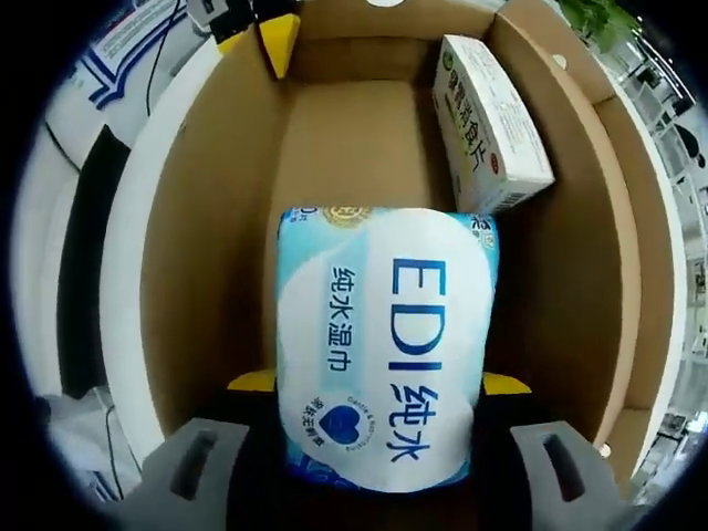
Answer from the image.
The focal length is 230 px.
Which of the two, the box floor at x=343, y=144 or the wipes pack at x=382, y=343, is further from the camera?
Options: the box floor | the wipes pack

the box floor

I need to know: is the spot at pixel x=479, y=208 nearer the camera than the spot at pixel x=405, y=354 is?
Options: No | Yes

No

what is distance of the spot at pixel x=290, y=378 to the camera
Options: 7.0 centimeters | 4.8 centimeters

7.0 centimeters

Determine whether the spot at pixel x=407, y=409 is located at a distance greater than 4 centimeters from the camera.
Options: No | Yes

Yes

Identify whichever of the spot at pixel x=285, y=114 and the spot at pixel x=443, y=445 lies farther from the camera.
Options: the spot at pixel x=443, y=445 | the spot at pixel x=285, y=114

the spot at pixel x=285, y=114

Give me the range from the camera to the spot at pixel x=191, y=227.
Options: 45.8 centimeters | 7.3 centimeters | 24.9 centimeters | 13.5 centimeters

7.3 centimeters

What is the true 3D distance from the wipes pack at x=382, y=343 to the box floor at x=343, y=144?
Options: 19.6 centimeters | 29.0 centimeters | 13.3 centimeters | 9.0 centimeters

13.3 centimeters

